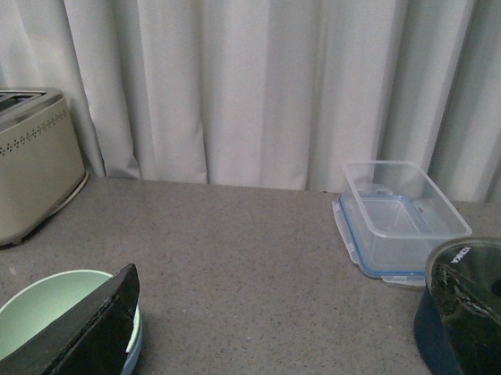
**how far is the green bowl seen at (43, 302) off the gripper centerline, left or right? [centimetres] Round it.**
Left: 22 centimetres

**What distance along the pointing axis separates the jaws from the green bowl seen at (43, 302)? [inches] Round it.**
7 inches

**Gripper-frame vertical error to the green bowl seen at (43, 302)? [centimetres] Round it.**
Down: 21 centimetres

